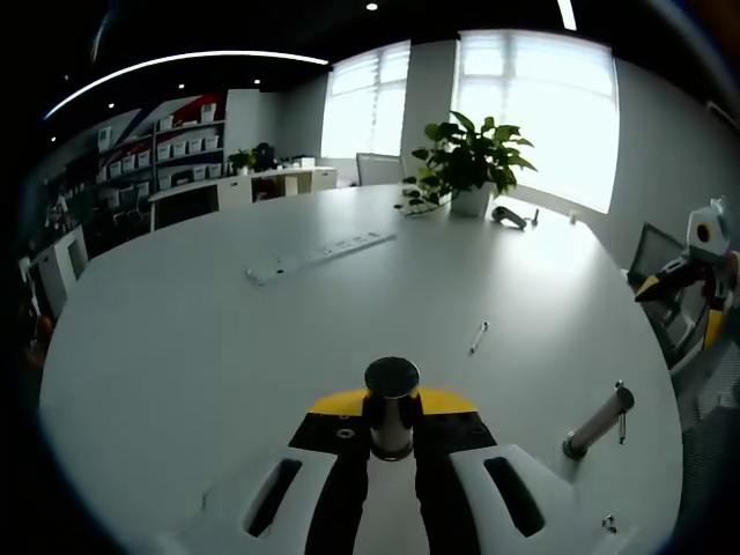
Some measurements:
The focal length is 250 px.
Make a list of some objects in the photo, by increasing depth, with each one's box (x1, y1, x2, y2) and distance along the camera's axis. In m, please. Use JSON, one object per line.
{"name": "white power strip", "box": [246, 232, 395, 286], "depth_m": 0.316}
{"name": "green potted plant", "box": [404, 111, 536, 217], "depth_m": 0.674}
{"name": "mesh office chair", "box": [356, 153, 406, 186], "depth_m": 1.508}
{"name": "green potted plant", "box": [228, 149, 256, 176], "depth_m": 2.321}
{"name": "white storage bin", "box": [205, 135, 220, 150], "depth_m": 3.105}
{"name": "white storage bin", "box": [193, 165, 206, 182], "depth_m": 3.164}
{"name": "white storage bin", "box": [208, 164, 222, 179], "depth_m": 3.383}

